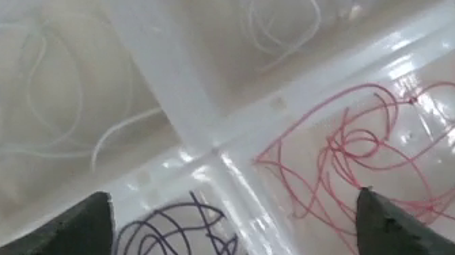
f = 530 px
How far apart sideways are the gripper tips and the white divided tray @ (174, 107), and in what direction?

2.9 cm left.

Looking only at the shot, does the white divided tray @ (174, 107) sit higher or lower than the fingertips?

Higher.

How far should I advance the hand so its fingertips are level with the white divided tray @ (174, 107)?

Roughly 8.0 cm.

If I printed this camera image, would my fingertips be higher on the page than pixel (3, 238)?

Yes.

